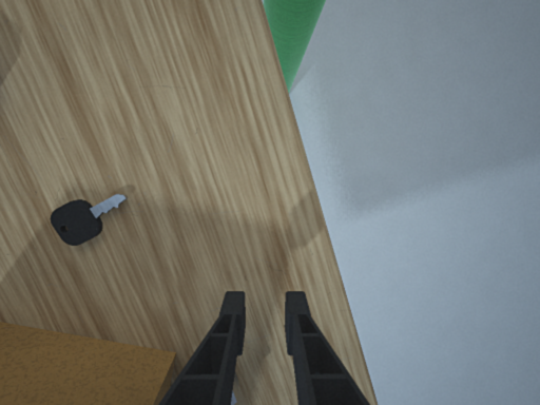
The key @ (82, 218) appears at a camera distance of 13 centimeters.
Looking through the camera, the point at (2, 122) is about 13 centimeters away.
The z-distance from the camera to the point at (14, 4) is 12 centimeters.
